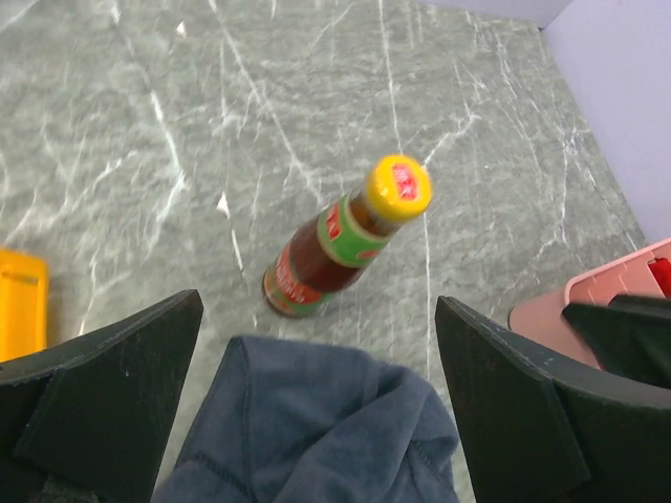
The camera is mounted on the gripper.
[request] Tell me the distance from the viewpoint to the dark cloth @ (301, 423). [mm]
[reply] 313 millimetres
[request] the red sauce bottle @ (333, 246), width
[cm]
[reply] 4.1 centimetres
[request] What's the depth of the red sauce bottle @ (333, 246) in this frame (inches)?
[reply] 9.2 inches
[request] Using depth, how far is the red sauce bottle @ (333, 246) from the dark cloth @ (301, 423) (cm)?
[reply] 15.8 centimetres
